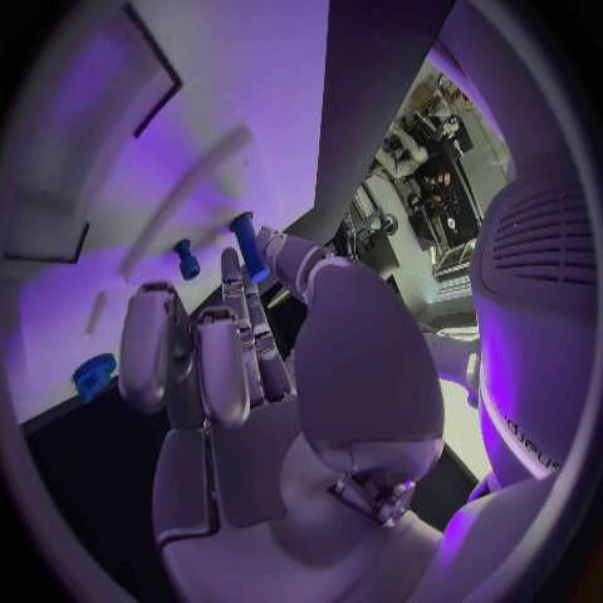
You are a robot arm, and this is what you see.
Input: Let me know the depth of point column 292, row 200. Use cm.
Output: I'd say 17.4 centimetres.
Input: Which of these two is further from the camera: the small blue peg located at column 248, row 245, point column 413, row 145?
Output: That's point column 413, row 145.
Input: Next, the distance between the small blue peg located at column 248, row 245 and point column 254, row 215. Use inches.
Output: Just about 1.5 inches.
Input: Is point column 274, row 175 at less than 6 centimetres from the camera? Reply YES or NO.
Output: NO
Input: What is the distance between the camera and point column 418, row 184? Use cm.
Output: Looks like 197.7 centimetres.
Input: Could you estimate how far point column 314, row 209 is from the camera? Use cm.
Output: Depth: 24.6 centimetres.
